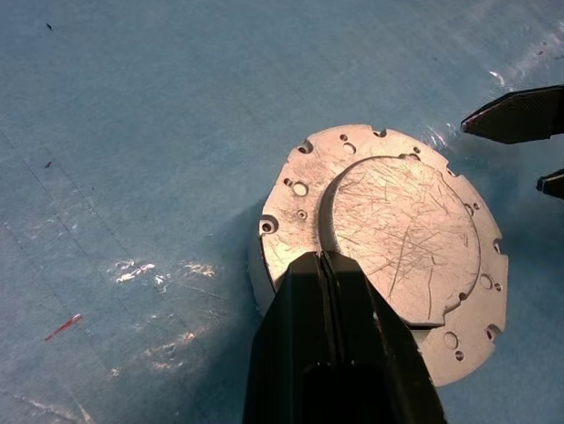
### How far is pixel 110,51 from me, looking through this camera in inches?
It's about 6.9 inches away.

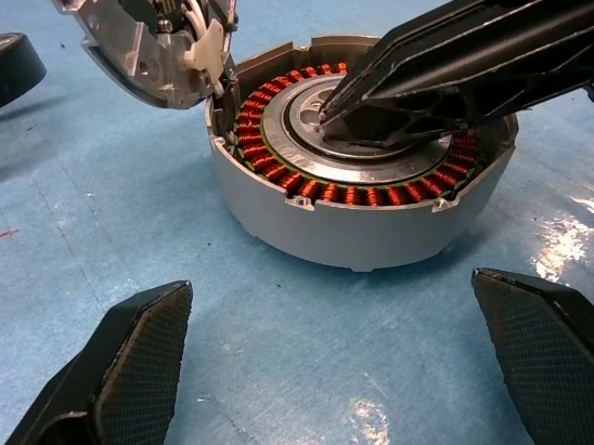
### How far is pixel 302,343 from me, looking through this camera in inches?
It's about 4.4 inches away.

